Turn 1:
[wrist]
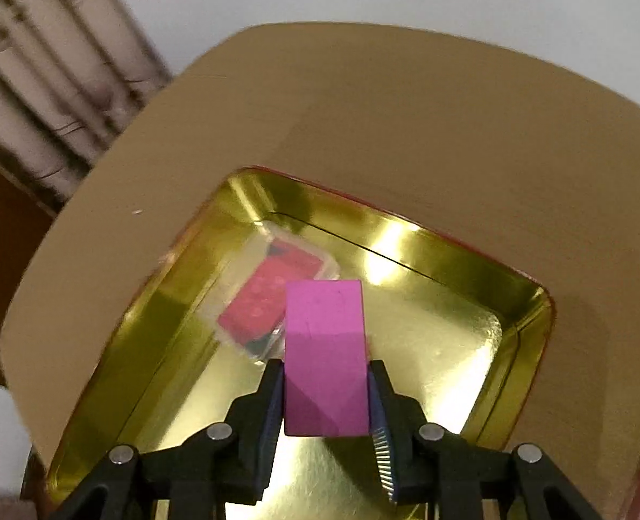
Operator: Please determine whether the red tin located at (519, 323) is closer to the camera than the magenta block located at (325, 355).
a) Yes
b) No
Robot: b)
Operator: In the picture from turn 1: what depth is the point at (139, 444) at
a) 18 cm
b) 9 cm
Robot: a)
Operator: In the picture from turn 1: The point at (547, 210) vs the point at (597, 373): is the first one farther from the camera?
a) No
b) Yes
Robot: b)
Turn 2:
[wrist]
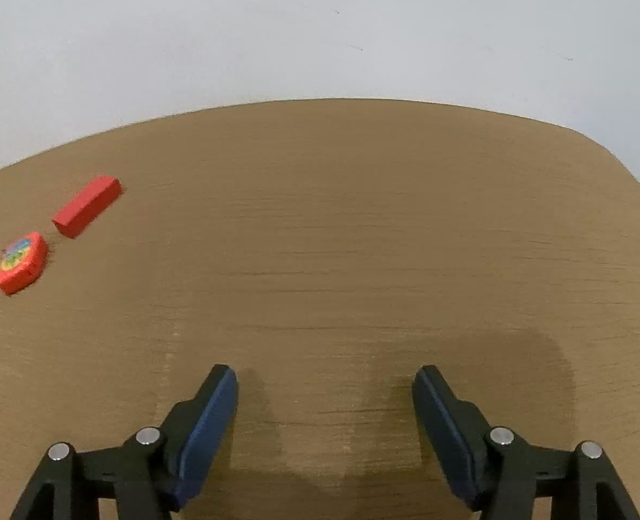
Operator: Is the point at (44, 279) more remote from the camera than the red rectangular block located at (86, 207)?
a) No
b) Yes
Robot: a)
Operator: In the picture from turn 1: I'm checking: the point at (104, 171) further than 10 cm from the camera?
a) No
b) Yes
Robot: b)
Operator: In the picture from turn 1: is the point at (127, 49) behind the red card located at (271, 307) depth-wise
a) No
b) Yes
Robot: b)
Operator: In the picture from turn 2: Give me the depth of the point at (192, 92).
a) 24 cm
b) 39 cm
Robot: b)
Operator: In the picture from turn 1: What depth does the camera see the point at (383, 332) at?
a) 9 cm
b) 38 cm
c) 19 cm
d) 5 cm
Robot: c)
